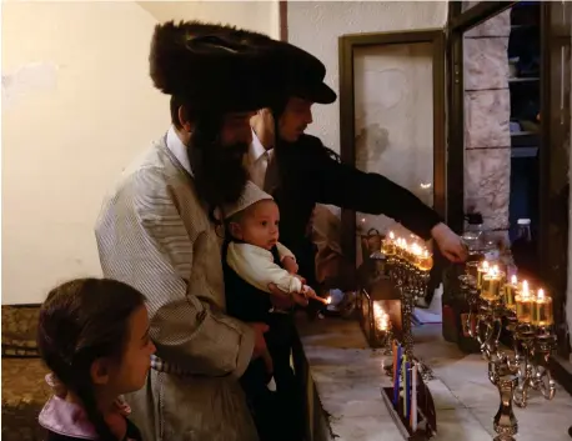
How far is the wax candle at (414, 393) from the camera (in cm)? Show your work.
Edge pixels: (412, 364), (413, 433)
Real size ≈ 9.7 cm
Size in the image = √((413 - 412)² + (433 - 364)²) = 69 px
Focal length ≈ 680 px
Distance = focal length · real size / size in the image = 680 · 9.7 / 69 = 95.6 cm
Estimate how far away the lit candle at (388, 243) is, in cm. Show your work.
Edge pixels: (389, 230), (389, 255)
Real size ≈ 5.0 cm
Size in the image = 255 - 230 = 25 px
Distance = focal length · real size / size in the image = 680 · 5.0 / 25 = 136.0 cm
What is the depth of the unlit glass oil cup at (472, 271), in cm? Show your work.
Edge pixels: (472, 260), (472, 279)
Real size ≈ 3.2 cm
Size in the image = 279 - 260 = 19 px
Distance = focal length · real size / size in the image = 680 · 3.2 / 19 = 114.5 cm
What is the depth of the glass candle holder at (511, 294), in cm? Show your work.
Edge pixels: (512, 274), (508, 309)
Real size ≈ 4.6 cm
Size in the image = √((512 - 508)² + (309 - 274)²) = 35 px
Distance = focal length · real size / size in the image = 680 · 4.6 / 35 = 89.4 cm
